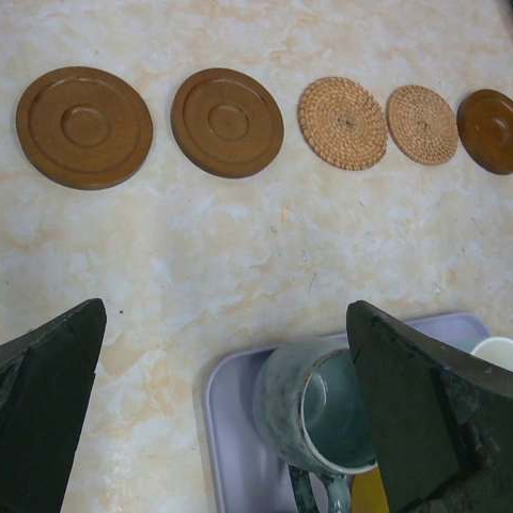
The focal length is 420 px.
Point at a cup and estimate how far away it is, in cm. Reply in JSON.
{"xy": [295, 414], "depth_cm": 26.6}
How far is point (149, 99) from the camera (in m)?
0.380
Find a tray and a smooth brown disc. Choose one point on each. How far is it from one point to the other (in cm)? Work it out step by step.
Tray: at (250, 475), depth ≈ 33.0 cm
Smooth brown disc: at (83, 123), depth ≈ 35.1 cm
Offset across the image ≈ 31.8 cm
Depth offset = 35.1 - 33.0 = 2.1 cm
Total distance = √(offset across the image² + depth offset²) = √(31.8² + 2.1²) = 31.9 cm
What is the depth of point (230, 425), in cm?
33.5
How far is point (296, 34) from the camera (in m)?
0.450
